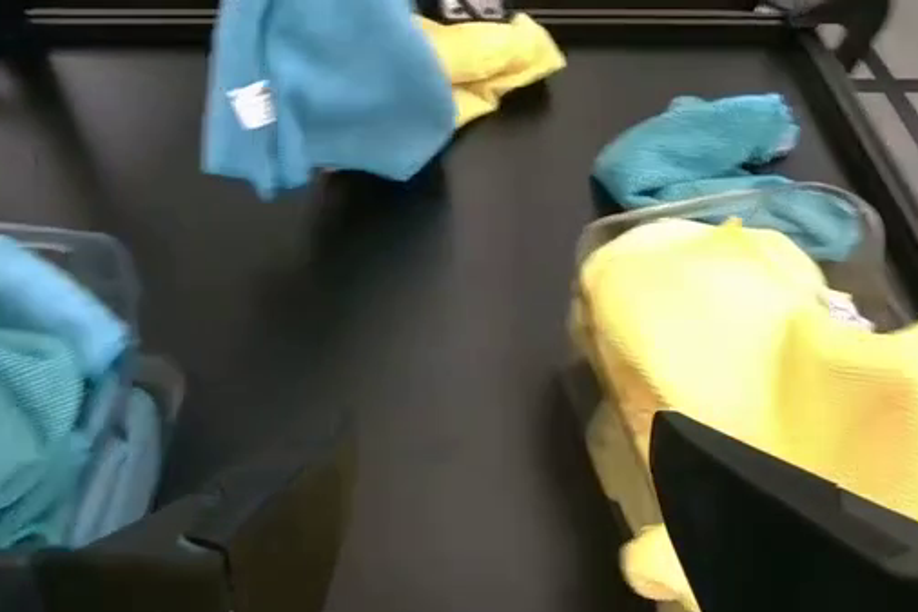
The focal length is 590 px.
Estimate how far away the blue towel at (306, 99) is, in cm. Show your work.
Actual size ≈ 16.3 cm
Opposite edges: (207, 99), (452, 99)
Size in the image = 452 - 207 = 245 px
Depth = focal length · actual size / size in the image = 590 · 16.3 / 245 = 39.3 cm
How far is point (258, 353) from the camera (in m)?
0.374
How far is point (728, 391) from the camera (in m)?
0.237
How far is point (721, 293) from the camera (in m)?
0.262
